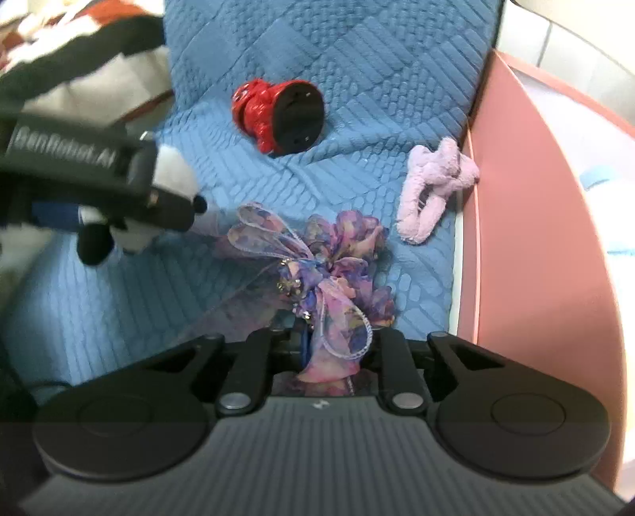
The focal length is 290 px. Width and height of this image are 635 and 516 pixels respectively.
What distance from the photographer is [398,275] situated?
0.620ft

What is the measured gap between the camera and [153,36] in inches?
10.25

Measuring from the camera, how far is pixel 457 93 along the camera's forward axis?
0.22 m

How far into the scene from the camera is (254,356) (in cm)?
7.6

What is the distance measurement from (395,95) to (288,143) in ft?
0.36

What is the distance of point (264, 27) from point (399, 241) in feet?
0.86

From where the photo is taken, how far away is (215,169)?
0.28m

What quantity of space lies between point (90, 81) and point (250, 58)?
188 millimetres

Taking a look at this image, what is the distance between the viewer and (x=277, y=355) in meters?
0.09

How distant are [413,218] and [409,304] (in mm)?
63

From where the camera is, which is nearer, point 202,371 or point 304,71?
point 202,371

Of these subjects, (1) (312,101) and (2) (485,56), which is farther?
(1) (312,101)

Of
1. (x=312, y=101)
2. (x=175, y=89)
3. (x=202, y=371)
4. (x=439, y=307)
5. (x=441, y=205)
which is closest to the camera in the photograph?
(x=202, y=371)

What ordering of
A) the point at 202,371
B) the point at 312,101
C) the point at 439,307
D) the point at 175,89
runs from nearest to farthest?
the point at 202,371
the point at 439,307
the point at 312,101
the point at 175,89

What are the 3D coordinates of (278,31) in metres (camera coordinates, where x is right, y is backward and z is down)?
(-0.044, -0.247, -0.221)

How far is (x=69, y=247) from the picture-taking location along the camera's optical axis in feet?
0.65

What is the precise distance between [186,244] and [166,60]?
277mm

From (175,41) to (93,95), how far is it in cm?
12.1

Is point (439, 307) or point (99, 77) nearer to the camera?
point (439, 307)

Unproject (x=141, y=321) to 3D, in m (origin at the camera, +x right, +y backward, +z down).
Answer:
(-0.123, -0.172, 0.054)

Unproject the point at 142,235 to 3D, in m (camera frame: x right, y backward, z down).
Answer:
(-0.103, -0.149, -0.004)

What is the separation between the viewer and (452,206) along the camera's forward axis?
0.23 metres

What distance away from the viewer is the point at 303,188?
0.812 feet
